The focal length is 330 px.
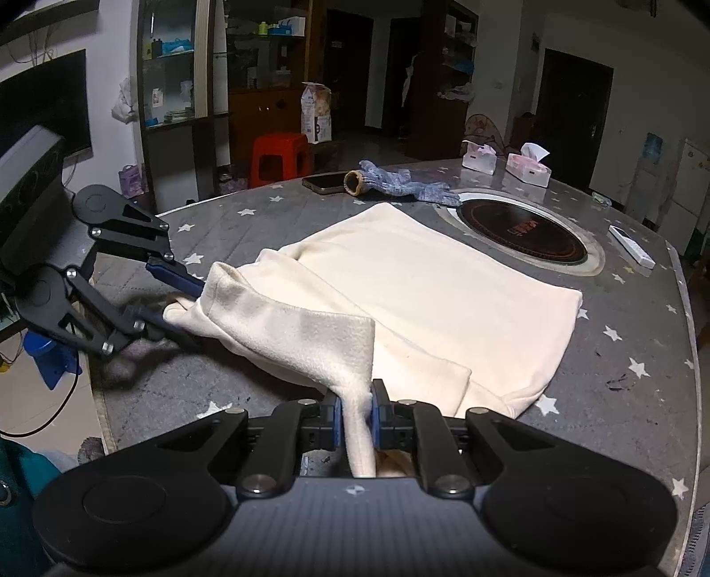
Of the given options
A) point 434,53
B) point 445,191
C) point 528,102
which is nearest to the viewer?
point 445,191

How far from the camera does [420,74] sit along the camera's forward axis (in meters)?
3.157

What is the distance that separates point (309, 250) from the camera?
0.339m

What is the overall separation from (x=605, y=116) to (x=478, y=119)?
1934mm

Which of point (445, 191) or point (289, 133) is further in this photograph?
point (289, 133)

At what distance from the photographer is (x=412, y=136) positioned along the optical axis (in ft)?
11.961

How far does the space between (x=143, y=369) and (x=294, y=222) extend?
0.885ft

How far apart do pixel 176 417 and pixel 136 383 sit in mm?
49

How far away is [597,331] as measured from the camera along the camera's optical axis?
28.0cm

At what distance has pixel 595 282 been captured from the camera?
36.5cm

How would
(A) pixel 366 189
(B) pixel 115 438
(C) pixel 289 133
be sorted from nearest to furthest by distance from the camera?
(B) pixel 115 438 → (A) pixel 366 189 → (C) pixel 289 133

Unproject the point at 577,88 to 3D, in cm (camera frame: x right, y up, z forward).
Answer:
(308.0, 302.5, 300.2)

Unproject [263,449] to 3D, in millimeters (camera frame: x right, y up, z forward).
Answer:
(-21, -33, 71)

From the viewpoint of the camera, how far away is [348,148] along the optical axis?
3.789 meters

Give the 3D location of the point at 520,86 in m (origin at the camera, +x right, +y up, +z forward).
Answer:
(2.157, 2.866, 3.171)

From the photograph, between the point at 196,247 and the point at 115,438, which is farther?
the point at 196,247

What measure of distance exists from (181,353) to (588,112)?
5.166 meters

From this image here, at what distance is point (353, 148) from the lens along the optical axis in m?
3.829

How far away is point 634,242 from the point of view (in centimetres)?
49.2

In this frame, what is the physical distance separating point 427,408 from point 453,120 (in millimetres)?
4390

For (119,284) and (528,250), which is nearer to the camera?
(119,284)

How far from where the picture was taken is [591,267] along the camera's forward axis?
1.306 feet

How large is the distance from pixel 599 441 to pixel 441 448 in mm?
207
